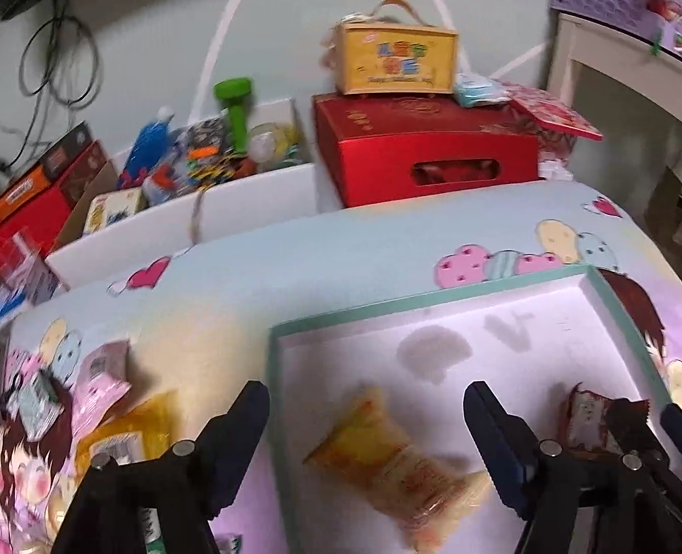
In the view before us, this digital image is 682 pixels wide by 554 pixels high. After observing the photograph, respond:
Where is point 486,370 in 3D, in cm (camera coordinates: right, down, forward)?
(10.5, 6.7, 20.1)

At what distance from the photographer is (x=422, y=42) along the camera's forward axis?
1.325 feet

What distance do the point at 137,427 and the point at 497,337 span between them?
0.27 m

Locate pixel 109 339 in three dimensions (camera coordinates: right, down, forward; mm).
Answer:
(-231, 56, 243)

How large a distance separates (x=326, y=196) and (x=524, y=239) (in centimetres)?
28.2

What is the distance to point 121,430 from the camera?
14.6cm

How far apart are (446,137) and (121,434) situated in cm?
46.9

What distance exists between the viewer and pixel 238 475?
76mm

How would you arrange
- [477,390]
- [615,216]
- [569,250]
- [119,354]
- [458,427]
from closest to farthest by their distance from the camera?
1. [477,390]
2. [458,427]
3. [119,354]
4. [569,250]
5. [615,216]

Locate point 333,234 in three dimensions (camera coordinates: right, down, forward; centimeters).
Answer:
(-0.8, -4.3, 31.5)

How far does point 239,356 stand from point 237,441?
157 millimetres

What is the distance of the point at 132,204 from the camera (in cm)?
40.5

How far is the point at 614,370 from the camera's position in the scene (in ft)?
0.59

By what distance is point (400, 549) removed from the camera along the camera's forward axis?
0.13m

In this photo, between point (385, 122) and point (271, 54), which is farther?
point (271, 54)

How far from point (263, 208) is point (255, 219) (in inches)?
0.70

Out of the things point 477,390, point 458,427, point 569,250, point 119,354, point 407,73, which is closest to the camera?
point 477,390

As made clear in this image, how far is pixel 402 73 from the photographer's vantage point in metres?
0.45

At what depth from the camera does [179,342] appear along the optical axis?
0.782 feet

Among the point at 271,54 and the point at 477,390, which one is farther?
the point at 271,54

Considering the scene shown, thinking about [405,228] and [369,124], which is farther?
[369,124]

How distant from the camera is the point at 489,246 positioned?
11.25 inches

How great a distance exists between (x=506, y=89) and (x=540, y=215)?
0.33 meters
